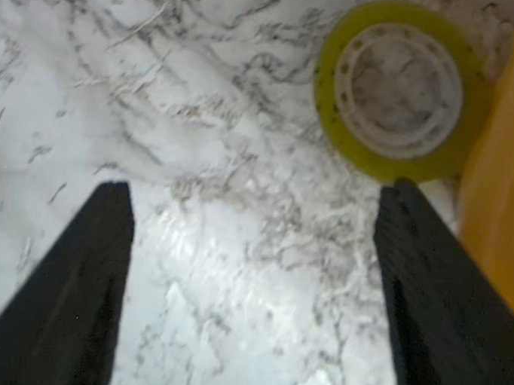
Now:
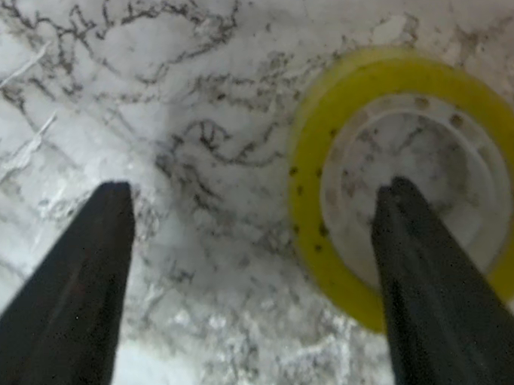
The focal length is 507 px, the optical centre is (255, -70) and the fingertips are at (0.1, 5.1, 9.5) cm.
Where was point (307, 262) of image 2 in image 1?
[334, 152]
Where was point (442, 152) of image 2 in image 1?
[428, 78]
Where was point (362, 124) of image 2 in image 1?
[370, 57]
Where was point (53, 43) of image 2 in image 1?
[169, 2]
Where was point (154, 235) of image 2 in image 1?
[231, 128]
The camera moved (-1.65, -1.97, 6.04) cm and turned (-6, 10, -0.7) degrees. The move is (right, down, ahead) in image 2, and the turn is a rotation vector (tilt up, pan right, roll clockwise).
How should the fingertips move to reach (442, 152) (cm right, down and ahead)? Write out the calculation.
Match in image 1: (428, 78)
Lens distortion: small
Corrected for the turn = (428, 78) rotated by (6, -10, 0.7) degrees = (330, 18)
Parallax in y = 18 − 152 = -134 px
Pixels from centre = 18 − (-70) = 88 px
Depth = (focal length × move down − pixels from centre × move ahead) / parallax = (507 × (-1.97) − 88 × 6.04) / (-134) = (-998.79 − 531.52) / (-134) = -1530.31 / (-134) = 11.4 cm
Right of the camera ≈ 4.2 cm
Down from the camera ≈ 4.7 cm
Offset = (right, down, depth) − fingertips = (4.2, 4.7, 11.4) − (0.1, 5.1, 9.5) = (4.1, -0.4, 1.9) cm
Between the fingers? no
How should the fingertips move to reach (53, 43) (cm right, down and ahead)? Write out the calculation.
Match in image 1: (169, 2)
Lens distortion: small
Corrected for the turn = (169, 2) rotated by (6, -10, 0.7) degrees = (75, -51)
Parallax in y = -51 − 43 = -94 px
Pixels from centre = -51 − (-70) = 19 px
Depth = (focal length × move down − pixels from centre × move ahead) / parallax = (507 × (-1.97) − 19 × 6.04) / (-94) = (-998.79 − 114.76) / (-94) = -1113.55 / (-94) = 11.8 cm
Right of the camera ≈ -4.7 cm
Down from the camera ≈ 2.4 cm
Offset = (right, down, depth) − fingertips = (-4.7, 2.4, 11.8) − (0.1, 5.1, 9.5) = (-4.8, -2.7, 2.3) cm
Between the fingers? no
